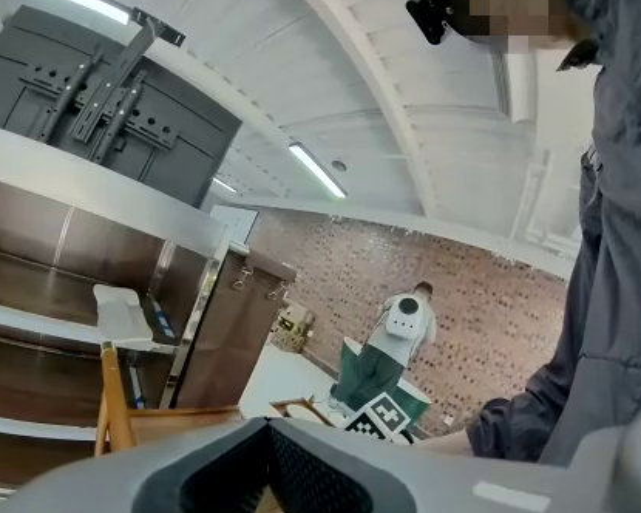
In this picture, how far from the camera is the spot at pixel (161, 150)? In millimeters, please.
830

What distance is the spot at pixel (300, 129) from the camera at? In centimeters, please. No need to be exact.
309

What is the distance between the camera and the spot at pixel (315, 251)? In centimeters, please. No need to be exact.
433

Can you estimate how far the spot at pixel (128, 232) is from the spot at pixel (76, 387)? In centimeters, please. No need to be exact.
54

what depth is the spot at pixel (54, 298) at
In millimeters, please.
317

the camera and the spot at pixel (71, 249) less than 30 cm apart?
No.

